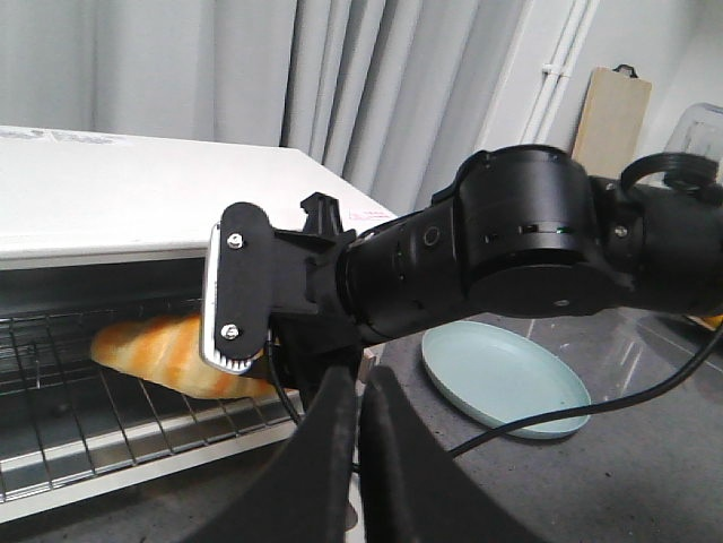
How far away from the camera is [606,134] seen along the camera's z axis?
1.164 metres

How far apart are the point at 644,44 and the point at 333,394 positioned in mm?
1280

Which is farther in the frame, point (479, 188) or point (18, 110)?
point (18, 110)

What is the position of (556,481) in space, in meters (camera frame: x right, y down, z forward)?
(0.176, 0.213, 0.508)

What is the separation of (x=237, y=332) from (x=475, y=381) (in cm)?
41.9

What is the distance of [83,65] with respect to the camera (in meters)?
0.519

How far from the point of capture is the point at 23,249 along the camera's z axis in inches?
11.42

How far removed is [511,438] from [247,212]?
0.400 meters

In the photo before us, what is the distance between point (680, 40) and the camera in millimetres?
1218

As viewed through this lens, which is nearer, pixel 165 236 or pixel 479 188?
pixel 479 188

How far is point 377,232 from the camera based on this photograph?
274 mm

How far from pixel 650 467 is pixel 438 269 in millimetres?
457

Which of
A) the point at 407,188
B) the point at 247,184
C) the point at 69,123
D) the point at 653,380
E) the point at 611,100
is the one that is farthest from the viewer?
the point at 611,100

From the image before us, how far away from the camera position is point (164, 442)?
415 mm

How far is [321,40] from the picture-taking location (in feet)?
2.176

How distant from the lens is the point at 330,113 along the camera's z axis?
758 millimetres

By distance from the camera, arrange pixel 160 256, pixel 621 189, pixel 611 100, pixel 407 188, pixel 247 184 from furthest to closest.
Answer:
pixel 611 100 → pixel 407 188 → pixel 247 184 → pixel 160 256 → pixel 621 189

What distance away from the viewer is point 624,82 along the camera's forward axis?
113.2 centimetres

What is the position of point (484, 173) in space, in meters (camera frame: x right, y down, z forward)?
(0.049, -0.029, 0.223)

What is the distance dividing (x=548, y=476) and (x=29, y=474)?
0.418m

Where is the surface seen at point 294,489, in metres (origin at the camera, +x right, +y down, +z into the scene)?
(-0.008, 0.029, 0.066)

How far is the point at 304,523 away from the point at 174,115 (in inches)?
21.91

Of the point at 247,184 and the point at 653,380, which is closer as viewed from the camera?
the point at 247,184
